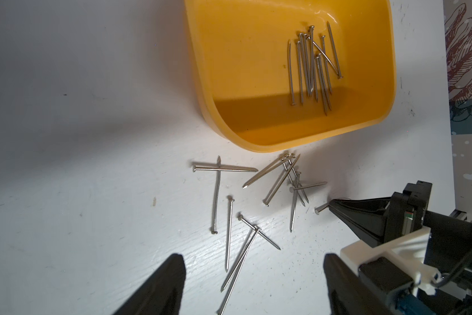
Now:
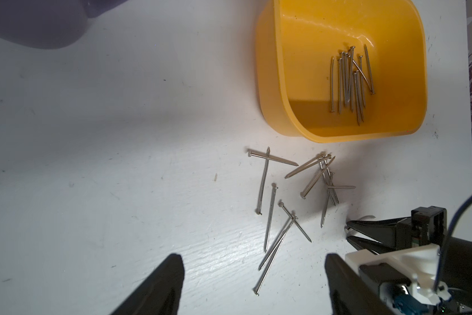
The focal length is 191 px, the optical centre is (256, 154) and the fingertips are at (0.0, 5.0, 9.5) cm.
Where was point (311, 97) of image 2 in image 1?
[267, 91]
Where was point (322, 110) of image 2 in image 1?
[281, 104]
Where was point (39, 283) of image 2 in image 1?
out of view
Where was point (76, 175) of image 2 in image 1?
out of view
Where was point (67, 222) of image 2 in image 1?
out of view
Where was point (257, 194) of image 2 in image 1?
[210, 211]
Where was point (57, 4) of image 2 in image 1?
out of view
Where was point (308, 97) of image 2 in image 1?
[263, 92]
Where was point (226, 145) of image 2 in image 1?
[163, 162]
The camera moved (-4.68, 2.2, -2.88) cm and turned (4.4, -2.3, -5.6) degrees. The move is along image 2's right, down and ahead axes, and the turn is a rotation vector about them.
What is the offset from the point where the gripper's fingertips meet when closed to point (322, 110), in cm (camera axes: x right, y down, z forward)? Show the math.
Match in image 1: (281, 104)
Lens distortion: small
Without the rotation = (281, 104) rotated by (-4.4, 2.3, 5.6) degrees = (292, 122)
Parallax in x = 292 - 322 = -30 px
Pixels from centre = 292 - 256 = 36 px
Depth = (focal length × move right - pixels from centre × move ahead) / parallax = (191 × (-4.68) - 36 × (-2.88)) / (-30) = (-893.88 - (-103.68)) / (-30) = -790.2 / (-30) = 26.3 cm
Right of the camera ≈ 9.2 cm
Down from the camera ≈ -5.7 cm
From the fingertips = (right, down, depth) - fingertips = (9.2, -5.7, 26.3) - (0.0, 5.0, 9.5) = (9.2, -10.7, 16.8) cm
Would closing now pinch that exact spot? no
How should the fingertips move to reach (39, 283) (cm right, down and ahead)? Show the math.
Match in image 1: out of view, so can't triangulate
Estimated depth ≈ 14.5 cm
Right of the camera ≈ -16.5 cm
Down from the camera ≈ 9.3 cm
From the fingertips = (right, down, depth) - fingertips = (-16.5, 9.3, 14.5) - (0.0, 5.0, 9.5) = (-16.5, 4.3, 5.0) cm
Would closing now pinch that exact spot? no
